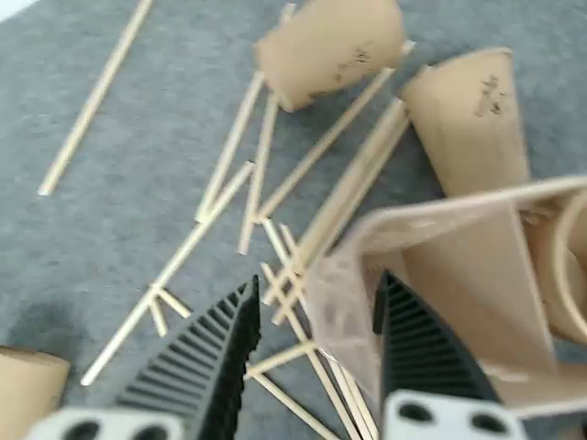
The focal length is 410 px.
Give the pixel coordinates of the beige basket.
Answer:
[459, 266]

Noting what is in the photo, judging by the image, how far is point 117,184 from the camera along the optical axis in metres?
0.320

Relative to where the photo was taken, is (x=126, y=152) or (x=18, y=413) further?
(x=126, y=152)

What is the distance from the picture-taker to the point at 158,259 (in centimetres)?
30.9

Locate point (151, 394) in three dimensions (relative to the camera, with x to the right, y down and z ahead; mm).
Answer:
(-28, 34, 82)

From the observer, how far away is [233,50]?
13.34 inches

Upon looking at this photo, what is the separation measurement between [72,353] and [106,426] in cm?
26.8

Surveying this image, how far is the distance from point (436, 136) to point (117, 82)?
0.820 ft

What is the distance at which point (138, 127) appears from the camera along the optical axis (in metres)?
0.328

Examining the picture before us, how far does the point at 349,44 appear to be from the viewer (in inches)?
10.92

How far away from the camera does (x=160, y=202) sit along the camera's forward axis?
12.48 inches

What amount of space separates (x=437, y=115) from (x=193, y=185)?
183 mm

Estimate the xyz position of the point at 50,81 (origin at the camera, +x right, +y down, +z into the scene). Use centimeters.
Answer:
(-19.6, -11.3, 33.7)

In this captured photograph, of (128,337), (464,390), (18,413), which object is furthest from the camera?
(128,337)

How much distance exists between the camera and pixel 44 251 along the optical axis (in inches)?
12.29

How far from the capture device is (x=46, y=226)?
1.035ft

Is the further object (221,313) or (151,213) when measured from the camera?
(151,213)

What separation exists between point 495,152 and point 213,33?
0.237 meters
